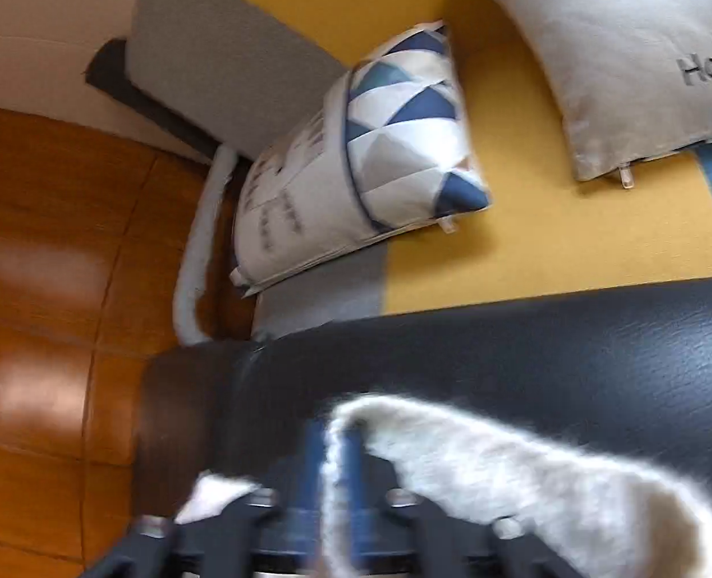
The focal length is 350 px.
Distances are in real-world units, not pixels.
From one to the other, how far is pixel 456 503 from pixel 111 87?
1077mm

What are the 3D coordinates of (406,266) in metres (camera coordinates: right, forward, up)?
(0.057, 0.401, 0.027)

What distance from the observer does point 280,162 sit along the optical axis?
53.9 centimetres

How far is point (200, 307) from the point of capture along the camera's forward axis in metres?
0.662

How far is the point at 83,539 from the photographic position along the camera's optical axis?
0.678 metres

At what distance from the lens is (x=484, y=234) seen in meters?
0.329

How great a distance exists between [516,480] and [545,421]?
19mm

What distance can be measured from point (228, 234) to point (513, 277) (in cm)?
61.4

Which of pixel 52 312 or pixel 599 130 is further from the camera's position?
pixel 52 312

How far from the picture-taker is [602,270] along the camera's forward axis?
0.228 meters

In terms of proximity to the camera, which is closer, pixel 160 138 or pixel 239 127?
pixel 239 127

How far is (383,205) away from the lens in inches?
14.55

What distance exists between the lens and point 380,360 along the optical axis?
14.0 centimetres

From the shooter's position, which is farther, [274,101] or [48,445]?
[48,445]

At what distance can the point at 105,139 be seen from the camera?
3.349 ft

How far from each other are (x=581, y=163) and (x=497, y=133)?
0.121 metres

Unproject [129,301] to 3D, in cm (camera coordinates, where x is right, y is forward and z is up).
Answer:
(-76.1, 101.3, -2.0)

